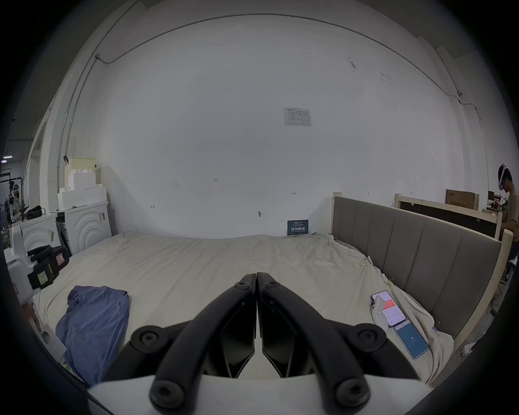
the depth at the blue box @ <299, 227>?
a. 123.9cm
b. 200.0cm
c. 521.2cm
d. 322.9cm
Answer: a. 123.9cm
